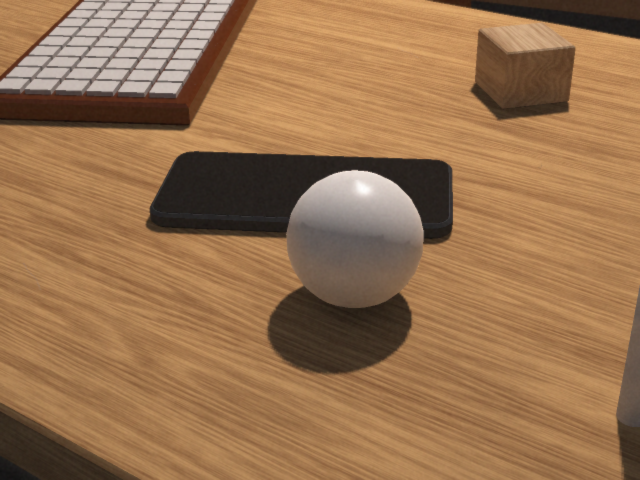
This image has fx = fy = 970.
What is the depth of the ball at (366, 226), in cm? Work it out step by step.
Actual size ≈ 5.5 cm
Opposite edges: (306, 287), (402, 191)
Apparent size = √((402 - 306)² + (287 - 191)²) = 136 px
Depth = focal length · actual size / apparent size = 970 · 5.5 / 136 = 39.2 cm
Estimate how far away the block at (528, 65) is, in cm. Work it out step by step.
Actual size ≈ 6.1 cm
Opposite edges: (476, 70), (573, 61)
Apparent size = √((573 - 476)² + (70 - 61)²) = 97 px
Depth = focal length · actual size / apparent size = 970 · 6.1 / 97 = 61.0 cm
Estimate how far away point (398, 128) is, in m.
0.564
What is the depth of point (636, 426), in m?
0.345
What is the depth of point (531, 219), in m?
0.472
